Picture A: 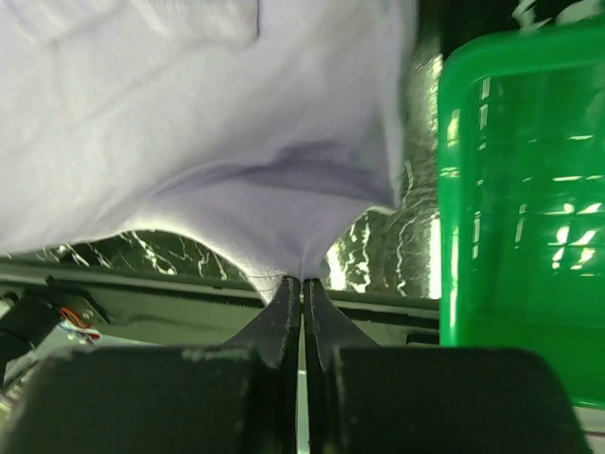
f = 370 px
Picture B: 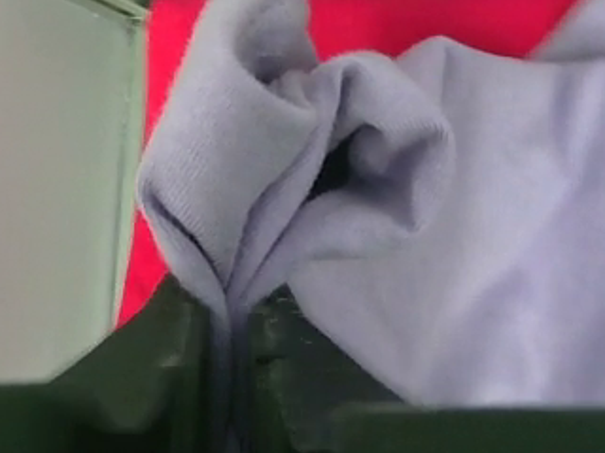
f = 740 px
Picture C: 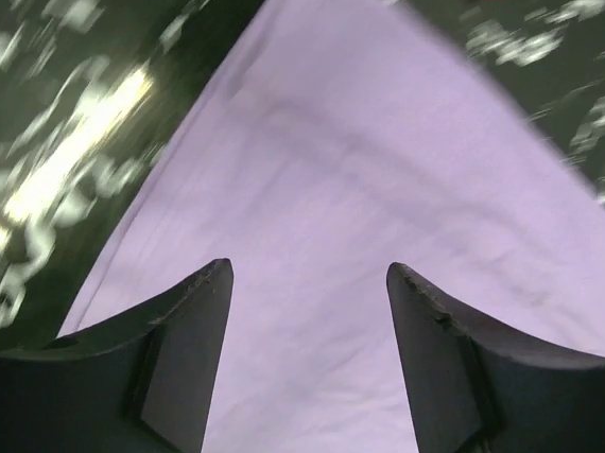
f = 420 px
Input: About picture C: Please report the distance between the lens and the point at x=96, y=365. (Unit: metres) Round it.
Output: It's about 0.06 metres away.
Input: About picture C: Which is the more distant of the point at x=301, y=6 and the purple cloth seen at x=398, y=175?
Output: Probably the purple cloth seen at x=398, y=175.
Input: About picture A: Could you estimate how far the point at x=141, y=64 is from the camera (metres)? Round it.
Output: It's 0.24 metres away.
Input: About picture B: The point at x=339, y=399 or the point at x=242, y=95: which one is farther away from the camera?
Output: I'd go with the point at x=242, y=95.
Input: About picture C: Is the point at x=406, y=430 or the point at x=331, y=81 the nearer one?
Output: Pretty sure it's the point at x=331, y=81.
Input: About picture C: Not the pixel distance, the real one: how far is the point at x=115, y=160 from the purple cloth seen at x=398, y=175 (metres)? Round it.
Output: They're about 0.18 metres apart.
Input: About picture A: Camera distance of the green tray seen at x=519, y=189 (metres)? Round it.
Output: 0.22 metres.
